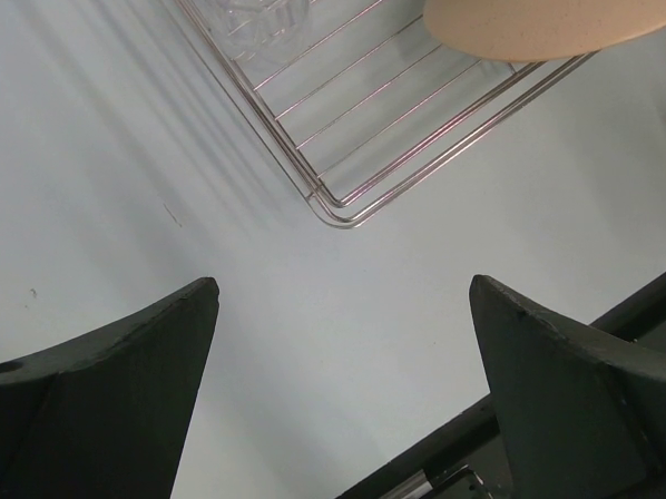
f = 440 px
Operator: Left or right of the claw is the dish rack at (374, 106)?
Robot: right
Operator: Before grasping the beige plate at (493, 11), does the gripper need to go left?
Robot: No
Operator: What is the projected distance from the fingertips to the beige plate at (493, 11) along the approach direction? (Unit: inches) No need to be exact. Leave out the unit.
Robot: 8
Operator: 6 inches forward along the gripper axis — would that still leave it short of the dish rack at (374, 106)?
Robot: Yes
